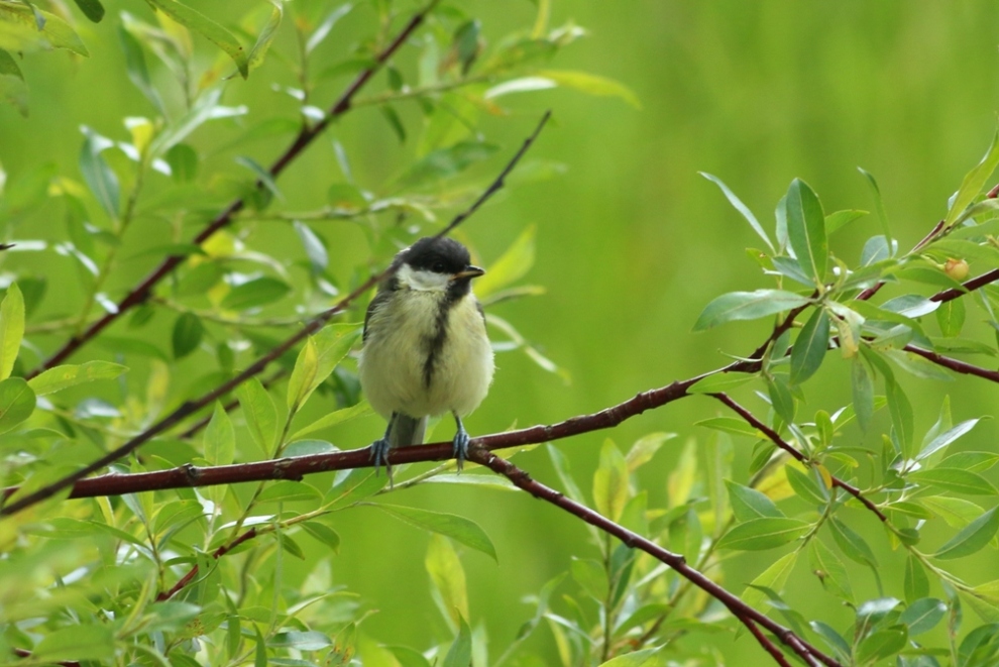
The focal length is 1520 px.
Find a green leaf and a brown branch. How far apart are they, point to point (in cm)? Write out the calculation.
Green leaf: pixel (748, 307), depth: about 60.2 cm
Brown branch: pixel (796, 452), depth: about 66.1 cm
Gap in the image plane: about 6.9 cm
Depth gap = 66.1 - 60.2 = 5.9 cm
Distance = sqrt(gap in the image plane^2 + depth gap^2) = sqrt(6.9^2 + 5.9^2) = 9.1 cm
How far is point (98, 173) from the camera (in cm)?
91.4
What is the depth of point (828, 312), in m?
0.611
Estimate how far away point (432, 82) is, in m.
0.988
